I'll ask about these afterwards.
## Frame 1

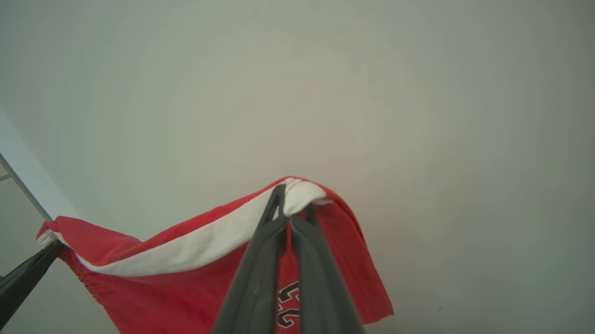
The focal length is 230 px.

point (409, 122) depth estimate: 194 mm
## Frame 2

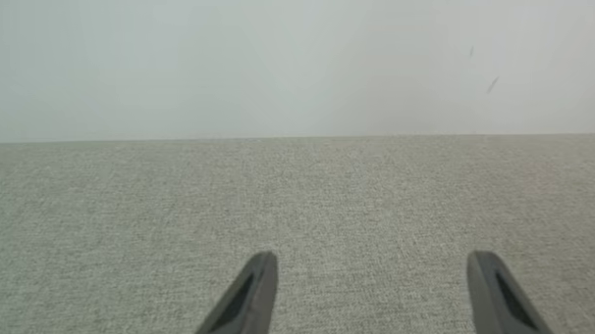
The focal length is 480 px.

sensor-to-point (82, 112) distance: 465 mm
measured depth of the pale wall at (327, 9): 446 mm
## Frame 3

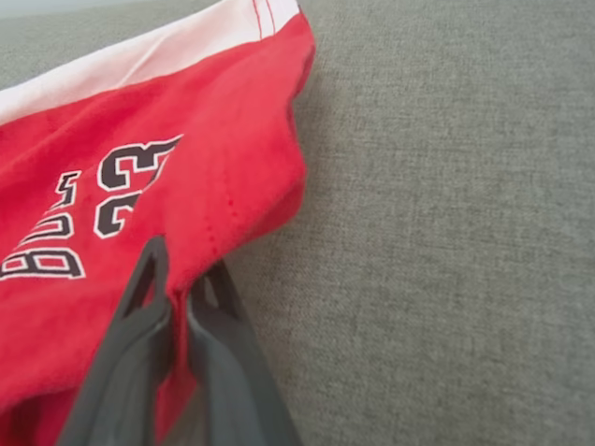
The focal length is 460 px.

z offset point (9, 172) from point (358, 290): 32 mm
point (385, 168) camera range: 130 mm
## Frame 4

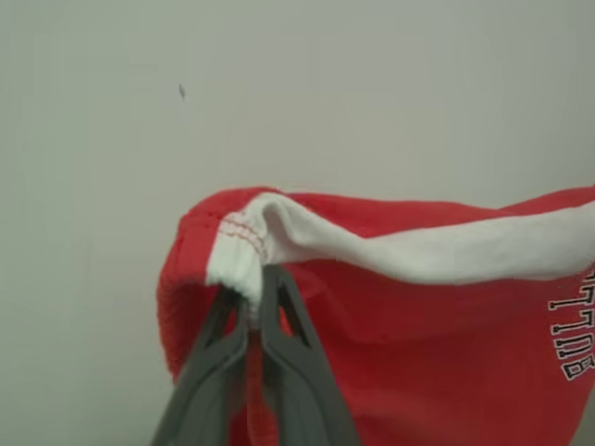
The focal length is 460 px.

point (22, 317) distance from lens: 272 mm
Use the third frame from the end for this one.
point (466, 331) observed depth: 152 mm
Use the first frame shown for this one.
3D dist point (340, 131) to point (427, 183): 93 mm
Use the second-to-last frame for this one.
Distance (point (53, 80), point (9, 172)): 46 mm
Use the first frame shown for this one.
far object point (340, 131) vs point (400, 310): point (400, 310)
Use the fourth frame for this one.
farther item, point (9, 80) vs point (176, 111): point (176, 111)
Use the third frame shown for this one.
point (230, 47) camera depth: 165 mm
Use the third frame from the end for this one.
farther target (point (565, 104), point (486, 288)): point (565, 104)
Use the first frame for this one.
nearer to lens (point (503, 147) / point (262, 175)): point (503, 147)
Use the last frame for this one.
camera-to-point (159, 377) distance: 342 mm
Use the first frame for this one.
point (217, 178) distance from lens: 293 mm
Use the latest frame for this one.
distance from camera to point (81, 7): 249 mm
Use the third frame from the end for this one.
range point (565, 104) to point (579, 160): 245 mm
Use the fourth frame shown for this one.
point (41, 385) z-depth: 290 mm
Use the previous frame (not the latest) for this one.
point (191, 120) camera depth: 149 mm
